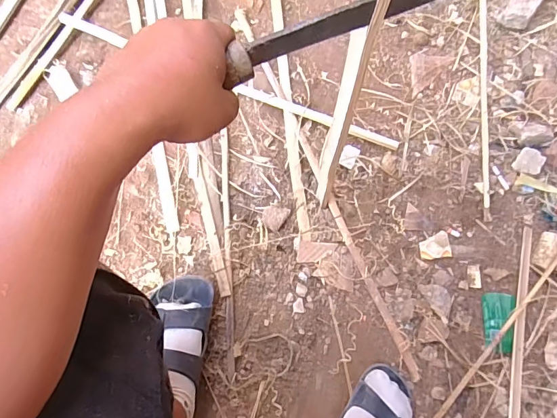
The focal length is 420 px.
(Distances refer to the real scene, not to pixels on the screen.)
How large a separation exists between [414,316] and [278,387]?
0.259 meters

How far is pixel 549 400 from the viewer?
687 millimetres

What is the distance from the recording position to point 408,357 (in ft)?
2.291

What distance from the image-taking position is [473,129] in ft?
2.837

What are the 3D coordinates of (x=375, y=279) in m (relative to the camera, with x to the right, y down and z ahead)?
(0.171, 0.125, 0.741)

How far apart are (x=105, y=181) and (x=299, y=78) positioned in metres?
0.716

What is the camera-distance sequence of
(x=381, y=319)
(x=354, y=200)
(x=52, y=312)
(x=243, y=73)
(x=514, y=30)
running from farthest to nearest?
(x=514, y=30) → (x=354, y=200) → (x=381, y=319) → (x=243, y=73) → (x=52, y=312)

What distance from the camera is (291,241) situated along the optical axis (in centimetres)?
75.9

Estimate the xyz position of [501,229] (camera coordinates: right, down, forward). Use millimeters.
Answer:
(420, 38, 787)

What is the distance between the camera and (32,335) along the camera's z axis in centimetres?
22.8

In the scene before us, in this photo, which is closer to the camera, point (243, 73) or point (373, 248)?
point (243, 73)

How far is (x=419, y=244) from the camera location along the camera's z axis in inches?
30.52

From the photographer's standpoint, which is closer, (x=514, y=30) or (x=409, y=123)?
(x=409, y=123)

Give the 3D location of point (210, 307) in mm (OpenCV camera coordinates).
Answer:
(-111, 161, 684)

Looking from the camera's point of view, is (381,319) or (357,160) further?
(357,160)

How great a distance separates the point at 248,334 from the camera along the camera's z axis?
703mm

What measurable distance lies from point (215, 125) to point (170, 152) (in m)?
0.533

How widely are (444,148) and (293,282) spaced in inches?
16.33

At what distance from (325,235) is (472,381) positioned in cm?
34.7

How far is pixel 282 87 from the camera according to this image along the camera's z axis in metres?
0.881

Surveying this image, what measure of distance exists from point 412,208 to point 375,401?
1.137ft

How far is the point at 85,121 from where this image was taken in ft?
0.783

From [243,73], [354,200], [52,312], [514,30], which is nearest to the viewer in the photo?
[52,312]
